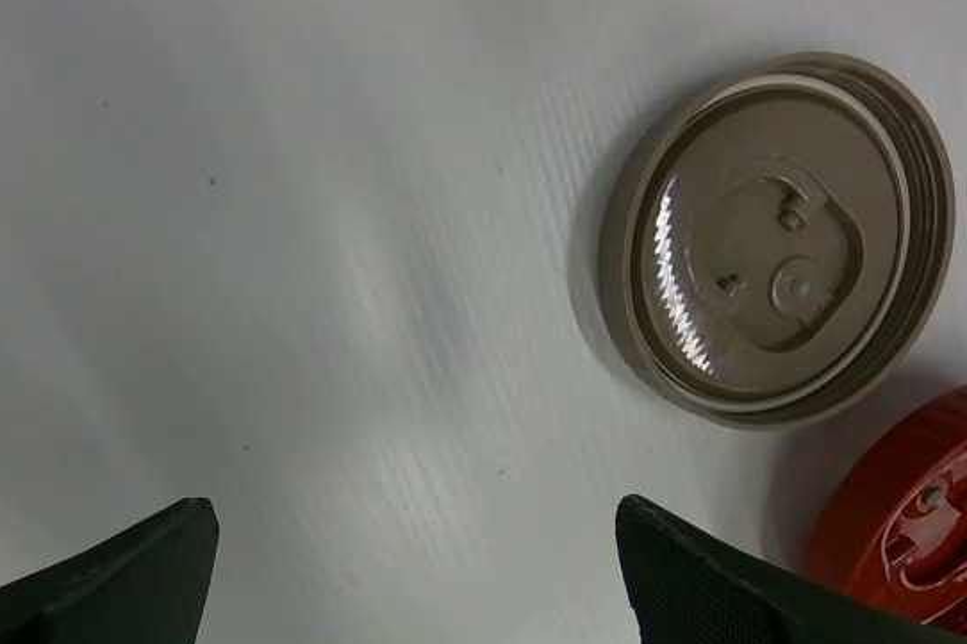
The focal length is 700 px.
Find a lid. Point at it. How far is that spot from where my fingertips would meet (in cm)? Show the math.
Where the fingertips would meet: at (409, 515), depth ≈ 14.9 cm
Lid: at (775, 250), depth ≈ 22.9 cm
Forward = object depth − fingertip depth = 22.9 − 14.9 = 8.0 cm
Right of the fingertips ≈ 12.1 cm
Down from the fingertips ≈ -7.7 cm
Distance = √(forward² + right² + down²) = √(8.0² + 12.1² + (-7.7)²) = 16.4 cm
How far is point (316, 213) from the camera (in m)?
0.20
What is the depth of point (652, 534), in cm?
12.7
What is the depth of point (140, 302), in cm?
20.2
